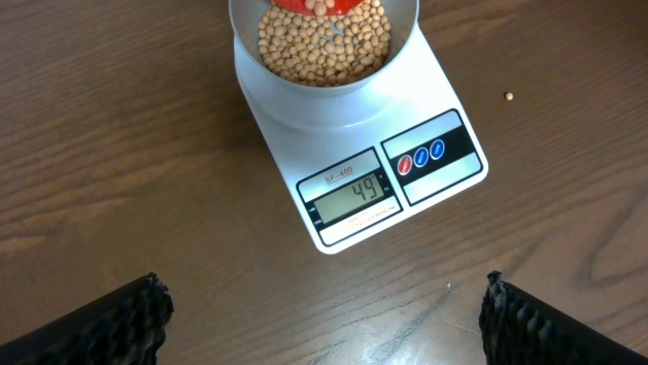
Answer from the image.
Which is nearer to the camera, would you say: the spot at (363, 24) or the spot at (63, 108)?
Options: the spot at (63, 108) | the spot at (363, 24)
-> the spot at (363, 24)
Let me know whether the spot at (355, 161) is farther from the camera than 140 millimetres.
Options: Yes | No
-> Yes
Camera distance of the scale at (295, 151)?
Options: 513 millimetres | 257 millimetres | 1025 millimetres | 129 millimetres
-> 257 millimetres
